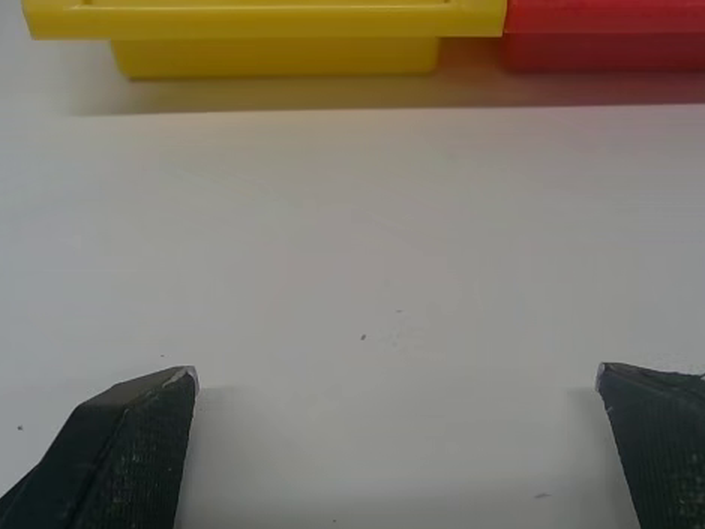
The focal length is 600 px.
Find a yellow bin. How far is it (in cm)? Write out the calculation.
Position in the image: (173, 21)
Opposite edges: (29, 23), (503, 23)
Size in pixels = 503 − 29 = 474 px
True size ≈ 11.5 cm
Depth = focal length × true size / size in pixels = 600 × 11.5 / 474 = 14.6 cm
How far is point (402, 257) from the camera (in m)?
0.132
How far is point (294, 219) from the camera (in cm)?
13.9
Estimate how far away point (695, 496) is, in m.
0.074
